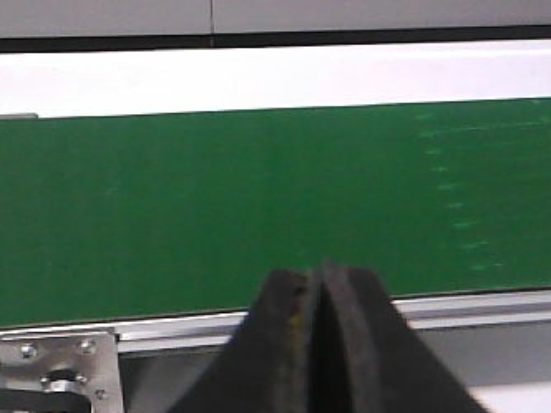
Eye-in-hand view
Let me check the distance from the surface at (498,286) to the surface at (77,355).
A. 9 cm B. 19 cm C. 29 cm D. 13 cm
B

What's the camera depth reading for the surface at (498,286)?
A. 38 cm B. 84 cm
A

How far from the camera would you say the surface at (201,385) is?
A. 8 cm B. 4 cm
A

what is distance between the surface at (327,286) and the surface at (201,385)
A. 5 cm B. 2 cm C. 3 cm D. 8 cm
C

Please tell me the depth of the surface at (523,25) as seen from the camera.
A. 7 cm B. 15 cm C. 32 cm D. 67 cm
D

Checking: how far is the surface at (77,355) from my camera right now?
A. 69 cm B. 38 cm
B

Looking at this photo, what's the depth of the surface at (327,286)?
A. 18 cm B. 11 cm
B

